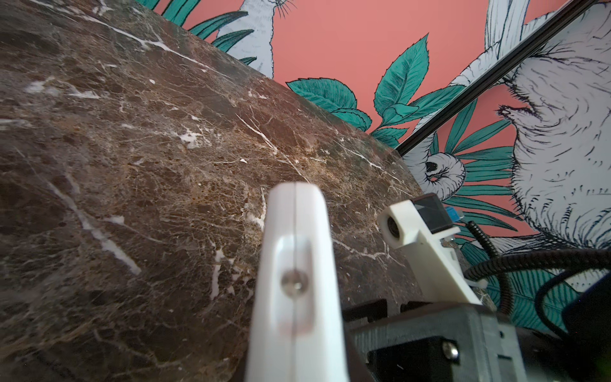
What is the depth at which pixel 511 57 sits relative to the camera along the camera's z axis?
2.073ft

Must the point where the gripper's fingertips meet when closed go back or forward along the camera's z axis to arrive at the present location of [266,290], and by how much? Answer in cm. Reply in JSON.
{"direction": "back", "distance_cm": 2.9}

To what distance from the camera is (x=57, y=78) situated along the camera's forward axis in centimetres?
19.0

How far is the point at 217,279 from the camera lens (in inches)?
7.03

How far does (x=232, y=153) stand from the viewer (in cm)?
27.0

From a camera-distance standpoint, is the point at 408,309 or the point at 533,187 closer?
the point at 408,309

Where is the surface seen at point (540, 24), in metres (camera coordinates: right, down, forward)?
(0.670, -0.412, 0.593)

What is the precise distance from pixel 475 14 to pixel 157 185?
30.13 inches

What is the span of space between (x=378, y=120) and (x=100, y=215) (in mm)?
729

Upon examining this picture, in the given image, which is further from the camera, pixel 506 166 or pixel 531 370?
pixel 506 166

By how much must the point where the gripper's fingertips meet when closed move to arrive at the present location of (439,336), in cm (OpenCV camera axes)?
(7.0, 1.9, 1.1)

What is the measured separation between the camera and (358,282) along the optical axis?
279 mm

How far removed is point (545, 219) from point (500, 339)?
67.3 cm

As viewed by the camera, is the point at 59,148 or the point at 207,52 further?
the point at 207,52

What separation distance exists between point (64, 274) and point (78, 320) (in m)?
0.03

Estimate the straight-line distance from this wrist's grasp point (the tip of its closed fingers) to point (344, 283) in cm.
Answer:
18.9

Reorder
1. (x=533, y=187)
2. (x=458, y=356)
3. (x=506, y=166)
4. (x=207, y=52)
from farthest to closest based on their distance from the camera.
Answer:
(x=506, y=166), (x=533, y=187), (x=207, y=52), (x=458, y=356)

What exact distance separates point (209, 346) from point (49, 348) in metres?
0.08

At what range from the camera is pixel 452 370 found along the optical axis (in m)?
0.06

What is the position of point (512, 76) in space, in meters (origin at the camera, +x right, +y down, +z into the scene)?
(0.639, -0.300, 0.639)

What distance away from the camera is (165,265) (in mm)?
162

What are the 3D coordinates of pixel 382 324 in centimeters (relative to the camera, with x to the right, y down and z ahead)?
(4.5, 7.0, 11.4)

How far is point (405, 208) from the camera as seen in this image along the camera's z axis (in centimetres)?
17.6

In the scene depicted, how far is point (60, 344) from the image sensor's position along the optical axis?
4.48 inches

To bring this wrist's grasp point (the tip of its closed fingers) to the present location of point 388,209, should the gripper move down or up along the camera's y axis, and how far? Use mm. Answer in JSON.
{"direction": "up", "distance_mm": 31}

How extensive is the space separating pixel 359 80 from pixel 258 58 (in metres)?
0.28

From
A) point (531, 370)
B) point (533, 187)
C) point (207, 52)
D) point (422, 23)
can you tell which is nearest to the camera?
point (531, 370)
